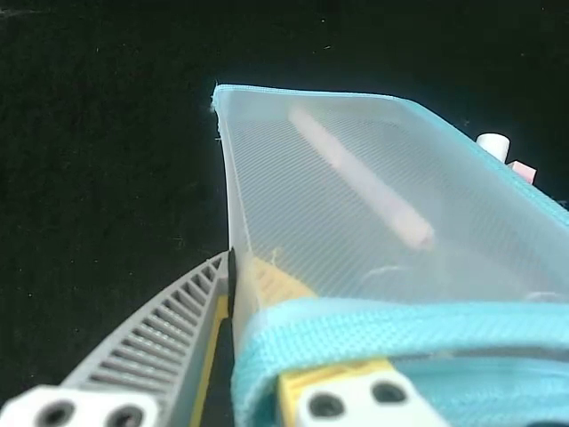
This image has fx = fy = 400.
estimated depth of the spot at pixel (79, 219)	289 mm
the spot at pixel (135, 253) depth from viewpoint	285 mm
range to the spot at pixel (324, 105)	284 mm
the spot at pixel (180, 180) z distance from camera	298 mm
closer to camera (the spot at pixel (30, 287) vs the spot at pixel (551, 68))	the spot at pixel (30, 287)
sensor-to-spot at pixel (19, 192) distance	287 mm
